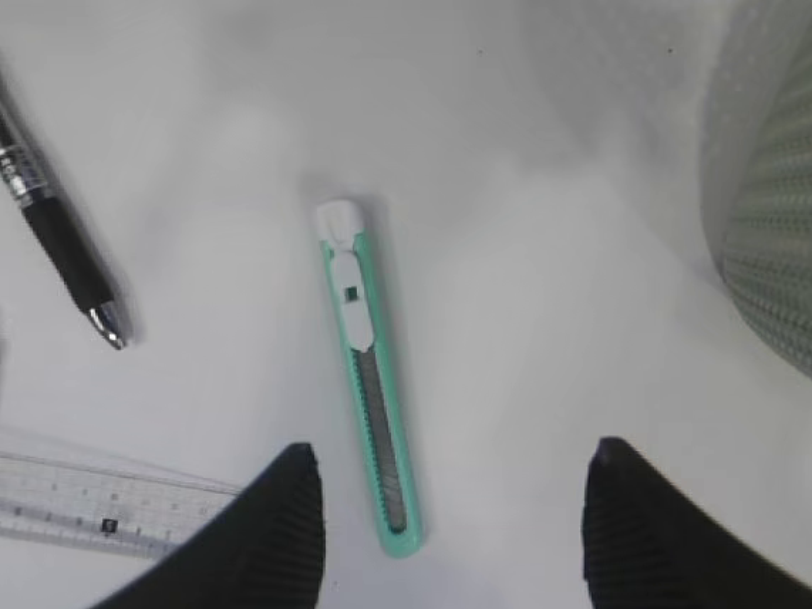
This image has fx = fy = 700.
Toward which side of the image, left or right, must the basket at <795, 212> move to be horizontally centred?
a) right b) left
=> b)
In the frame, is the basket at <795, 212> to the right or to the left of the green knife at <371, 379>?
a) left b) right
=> b)
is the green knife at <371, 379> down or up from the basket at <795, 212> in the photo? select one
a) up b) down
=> b)
